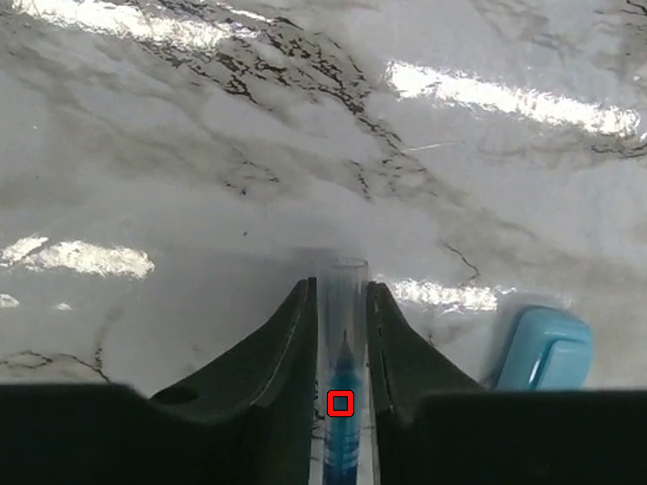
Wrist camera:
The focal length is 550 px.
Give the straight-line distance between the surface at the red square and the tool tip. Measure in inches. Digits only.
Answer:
1.1
